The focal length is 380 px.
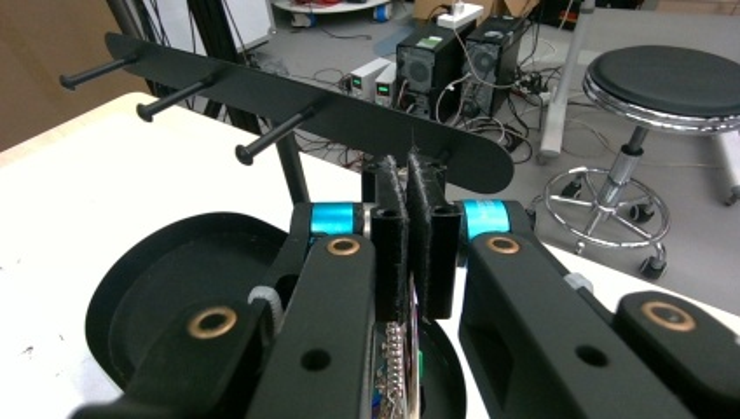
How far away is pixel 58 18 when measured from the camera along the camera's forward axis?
4.736 feet

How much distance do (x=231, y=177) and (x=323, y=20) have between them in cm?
257.2

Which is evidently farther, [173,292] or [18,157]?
[18,157]

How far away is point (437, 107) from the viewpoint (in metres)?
1.532

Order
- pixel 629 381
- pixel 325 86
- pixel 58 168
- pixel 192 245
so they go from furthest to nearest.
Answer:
pixel 325 86
pixel 58 168
pixel 192 245
pixel 629 381

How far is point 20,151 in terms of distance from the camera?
1.737ft

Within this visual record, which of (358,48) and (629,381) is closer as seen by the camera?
(629,381)

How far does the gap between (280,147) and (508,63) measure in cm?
155.2

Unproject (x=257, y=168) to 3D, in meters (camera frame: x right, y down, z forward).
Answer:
(-0.132, -0.047, 0.444)

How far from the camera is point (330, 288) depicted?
6.4 cm

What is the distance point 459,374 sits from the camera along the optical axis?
0.762 ft

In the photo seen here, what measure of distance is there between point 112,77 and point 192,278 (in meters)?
1.767

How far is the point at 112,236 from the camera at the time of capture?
37.8 cm

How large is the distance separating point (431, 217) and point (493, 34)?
5.277 feet

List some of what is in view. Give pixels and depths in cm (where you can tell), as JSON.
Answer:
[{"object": "rack bar", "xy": [349, 112], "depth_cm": 16.1}, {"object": "chain", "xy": [397, 358]}]

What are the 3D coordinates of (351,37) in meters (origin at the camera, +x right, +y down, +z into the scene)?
(-0.115, -1.084, 2.391)

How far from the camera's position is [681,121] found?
27.85 inches

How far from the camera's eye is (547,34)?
7.420ft
